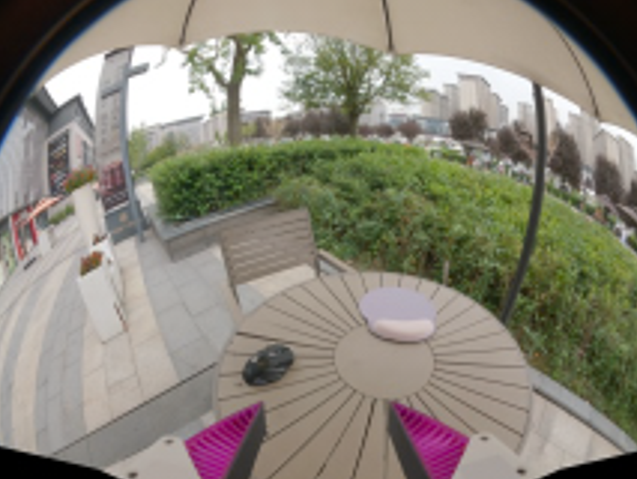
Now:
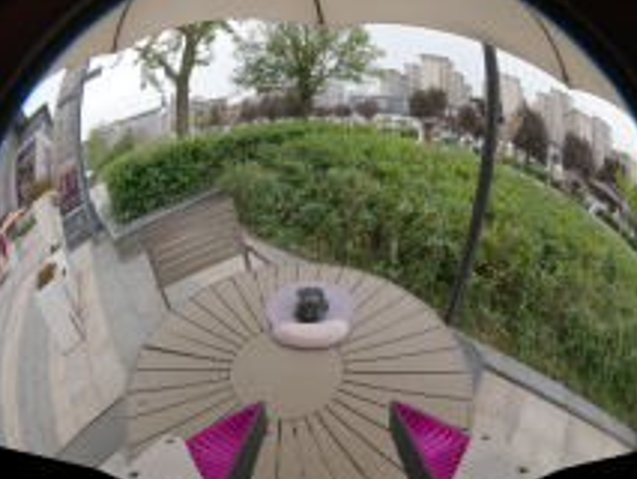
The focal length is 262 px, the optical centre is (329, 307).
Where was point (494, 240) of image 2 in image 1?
[537, 265]
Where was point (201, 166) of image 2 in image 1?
[256, 175]
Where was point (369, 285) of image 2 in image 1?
[444, 295]
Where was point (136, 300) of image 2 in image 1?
[187, 299]
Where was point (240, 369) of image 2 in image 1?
[343, 356]
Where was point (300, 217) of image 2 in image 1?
[356, 233]
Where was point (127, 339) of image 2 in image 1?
[176, 335]
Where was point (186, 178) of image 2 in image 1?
[240, 186]
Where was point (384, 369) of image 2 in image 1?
[465, 361]
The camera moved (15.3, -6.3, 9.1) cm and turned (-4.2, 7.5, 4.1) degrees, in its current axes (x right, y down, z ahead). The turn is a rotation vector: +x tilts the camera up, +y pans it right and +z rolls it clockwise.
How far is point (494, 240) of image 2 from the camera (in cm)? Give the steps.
In image 1: (537, 265)
Lens distortion: too large to triangulate
Depth ≈ 142.3 cm
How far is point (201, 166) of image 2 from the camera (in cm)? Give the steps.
In image 1: (256, 175)
Lens distortion: too large to triangulate
Depth ≈ 288.3 cm
